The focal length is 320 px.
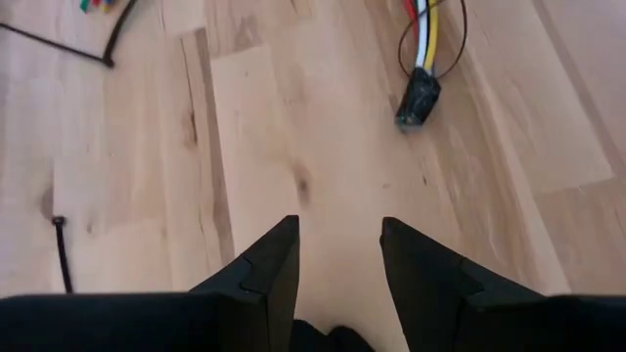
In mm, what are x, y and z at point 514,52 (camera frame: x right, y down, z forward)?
(127, -81, 200)

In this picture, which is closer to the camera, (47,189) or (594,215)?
(594,215)

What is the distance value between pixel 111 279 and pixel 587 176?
29.5cm

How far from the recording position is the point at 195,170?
21.4 cm

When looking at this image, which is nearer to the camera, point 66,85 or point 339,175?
point 339,175

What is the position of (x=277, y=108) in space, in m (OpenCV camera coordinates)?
(-0.026, -0.049, 0.216)

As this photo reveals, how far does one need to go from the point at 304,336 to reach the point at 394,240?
0.111 m

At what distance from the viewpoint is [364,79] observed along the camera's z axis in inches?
8.33

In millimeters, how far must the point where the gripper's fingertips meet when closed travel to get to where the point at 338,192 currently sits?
87

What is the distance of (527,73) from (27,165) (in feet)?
1.172

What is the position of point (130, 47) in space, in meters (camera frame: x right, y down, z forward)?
(-0.148, -0.105, 0.251)

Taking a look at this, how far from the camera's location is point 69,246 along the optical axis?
0.705 ft

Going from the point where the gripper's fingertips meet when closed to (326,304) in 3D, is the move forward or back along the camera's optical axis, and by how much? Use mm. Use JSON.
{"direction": "forward", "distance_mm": 71}

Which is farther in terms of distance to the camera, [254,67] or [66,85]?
[66,85]

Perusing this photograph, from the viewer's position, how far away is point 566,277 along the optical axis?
0.165 meters

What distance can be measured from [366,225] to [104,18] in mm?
274

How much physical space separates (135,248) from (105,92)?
5.00 inches

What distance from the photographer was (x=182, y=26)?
248mm

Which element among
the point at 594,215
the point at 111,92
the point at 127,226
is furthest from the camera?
the point at 111,92

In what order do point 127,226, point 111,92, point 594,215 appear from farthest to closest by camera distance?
point 111,92
point 127,226
point 594,215

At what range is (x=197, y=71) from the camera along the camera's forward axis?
0.234 metres

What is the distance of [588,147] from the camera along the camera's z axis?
179 mm

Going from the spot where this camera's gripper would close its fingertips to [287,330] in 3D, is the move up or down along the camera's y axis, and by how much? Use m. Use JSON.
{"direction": "down", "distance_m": 0.019}

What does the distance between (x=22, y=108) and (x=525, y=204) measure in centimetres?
37.0

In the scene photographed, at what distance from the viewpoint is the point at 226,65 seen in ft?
0.760

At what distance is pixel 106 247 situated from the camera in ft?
0.690

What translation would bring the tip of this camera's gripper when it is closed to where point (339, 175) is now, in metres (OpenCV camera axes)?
(0.005, -0.021, 0.088)
